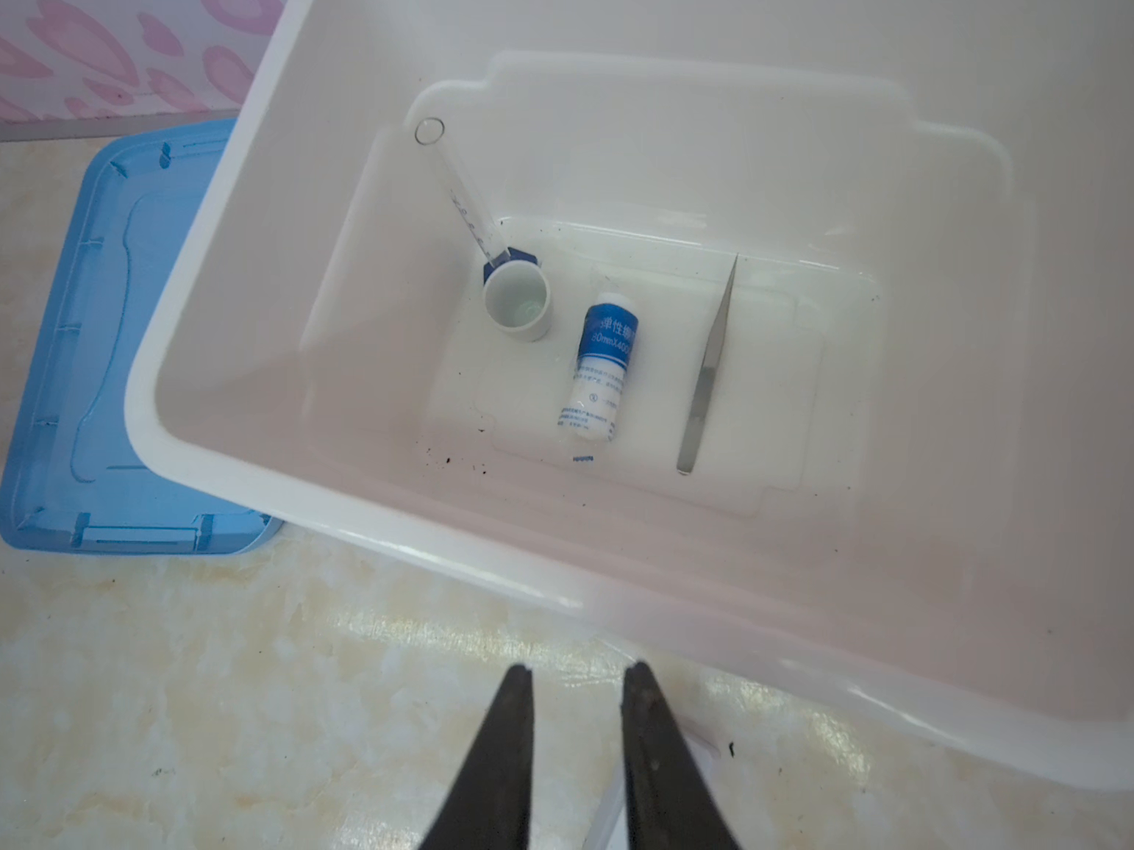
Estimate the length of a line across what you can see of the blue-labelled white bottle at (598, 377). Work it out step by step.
Physical span: about 8.7 cm
Opposite edges: (583, 438), (620, 294)
Span in pixels = sqrt((620 - 583)^2 + (438 - 294)^2) = 149 px
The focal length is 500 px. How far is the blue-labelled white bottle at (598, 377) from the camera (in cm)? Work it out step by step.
Depth = focal length * physical span / span in pixels = 500 * 8.7 / 149 = 29.2 cm
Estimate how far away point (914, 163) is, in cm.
23.3
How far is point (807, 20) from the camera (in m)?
0.196
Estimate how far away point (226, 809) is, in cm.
31.1
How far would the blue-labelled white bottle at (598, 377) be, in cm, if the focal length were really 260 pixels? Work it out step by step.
Depth = focal length * physical span / span in pixels = 260 * 8.7 / 149 = 15.2 cm
